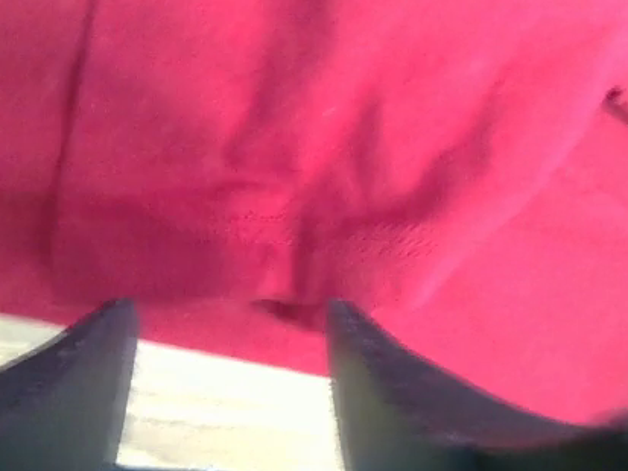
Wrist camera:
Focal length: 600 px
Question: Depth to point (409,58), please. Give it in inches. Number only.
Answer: 8

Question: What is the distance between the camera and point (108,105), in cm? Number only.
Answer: 16

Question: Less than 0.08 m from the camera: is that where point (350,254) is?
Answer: no

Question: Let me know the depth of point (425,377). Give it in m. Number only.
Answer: 0.10

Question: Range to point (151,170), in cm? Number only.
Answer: 17

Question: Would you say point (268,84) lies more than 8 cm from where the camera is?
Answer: yes

